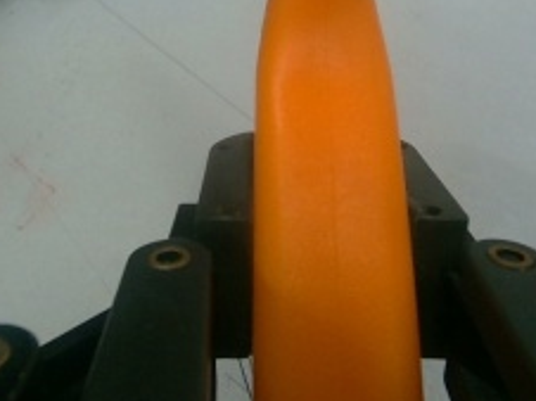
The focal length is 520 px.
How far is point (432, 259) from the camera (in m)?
0.078
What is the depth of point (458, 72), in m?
0.211
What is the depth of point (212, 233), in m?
0.078
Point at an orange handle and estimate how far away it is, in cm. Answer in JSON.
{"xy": [335, 302], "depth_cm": 6.9}
